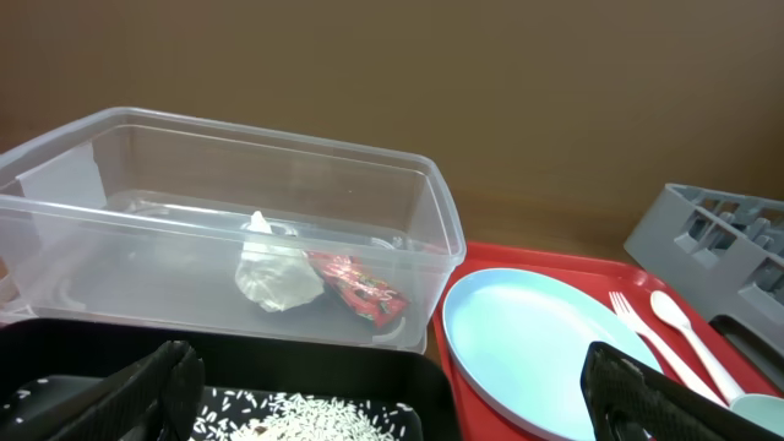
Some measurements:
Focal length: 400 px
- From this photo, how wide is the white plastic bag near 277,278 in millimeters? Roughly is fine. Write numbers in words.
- fifty-nine millimetres
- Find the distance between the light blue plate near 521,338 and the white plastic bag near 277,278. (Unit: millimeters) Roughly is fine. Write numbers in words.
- two hundred twenty-two millimetres
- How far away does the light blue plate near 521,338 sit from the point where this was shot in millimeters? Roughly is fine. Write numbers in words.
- three hundred fifty-five millimetres
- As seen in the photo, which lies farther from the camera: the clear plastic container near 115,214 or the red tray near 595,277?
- the red tray
